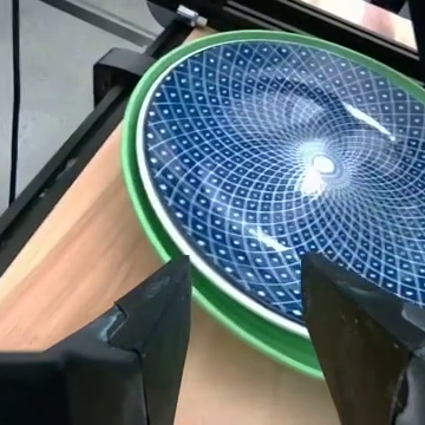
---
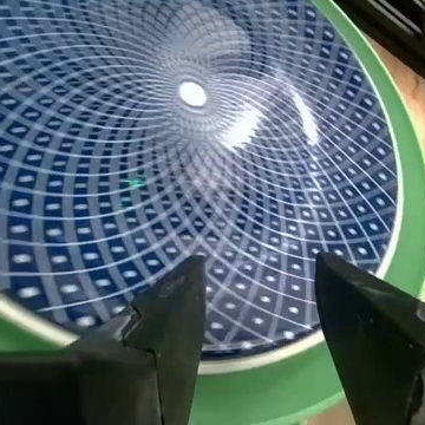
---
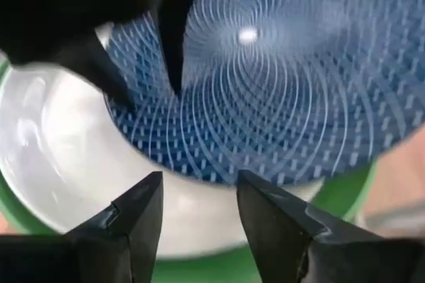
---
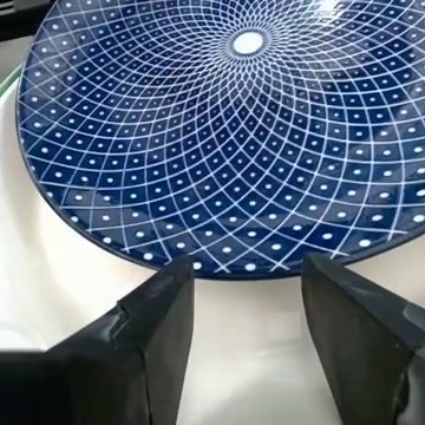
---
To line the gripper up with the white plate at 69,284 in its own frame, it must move 2.1 centimeters down.
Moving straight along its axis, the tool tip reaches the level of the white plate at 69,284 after 3.1 centimeters.
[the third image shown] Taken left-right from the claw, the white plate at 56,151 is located 9.8 centimeters to the left.
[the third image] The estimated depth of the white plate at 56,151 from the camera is 18.9 centimeters.
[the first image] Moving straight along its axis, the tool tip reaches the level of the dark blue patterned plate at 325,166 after 15.1 centimeters.
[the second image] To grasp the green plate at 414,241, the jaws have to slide right.
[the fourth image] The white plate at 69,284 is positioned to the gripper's left.
